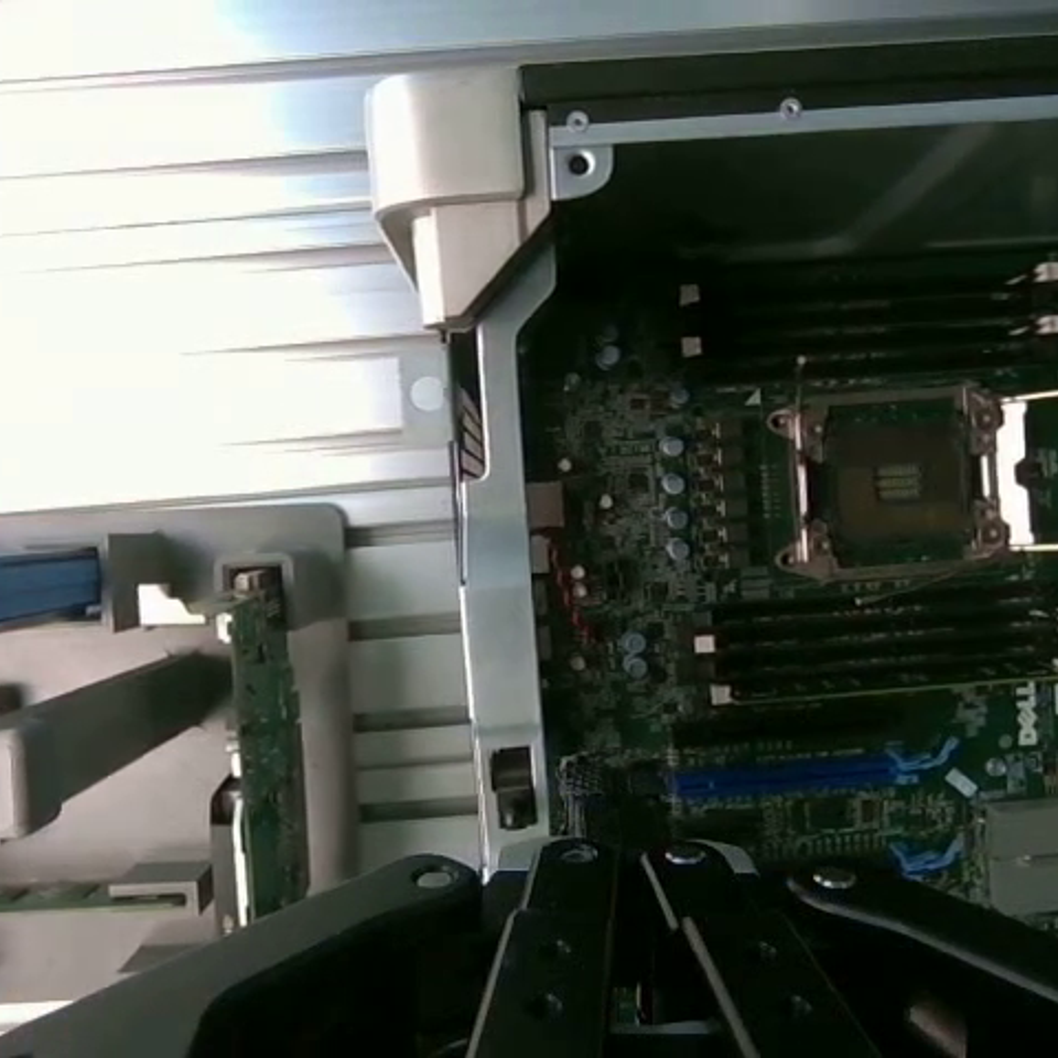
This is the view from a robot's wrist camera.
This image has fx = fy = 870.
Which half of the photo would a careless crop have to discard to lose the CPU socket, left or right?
Right.

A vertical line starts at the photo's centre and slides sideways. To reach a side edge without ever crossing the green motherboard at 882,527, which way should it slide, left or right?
Left.

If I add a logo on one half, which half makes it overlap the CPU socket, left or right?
Right.

